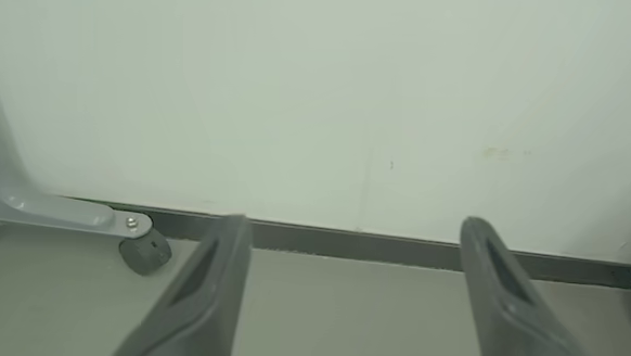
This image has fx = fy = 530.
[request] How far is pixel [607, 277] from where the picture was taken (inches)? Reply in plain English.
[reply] Pixel [607, 277] sits 30.8 in from the camera.
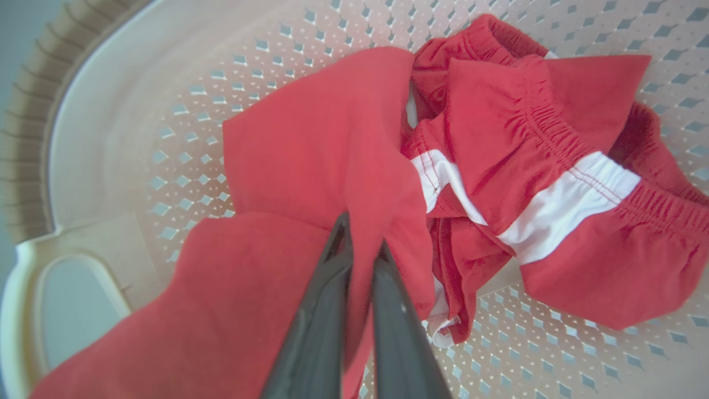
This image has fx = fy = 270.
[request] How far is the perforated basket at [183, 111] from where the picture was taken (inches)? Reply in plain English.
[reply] The perforated basket at [183, 111] sits 5.4 in from the camera.
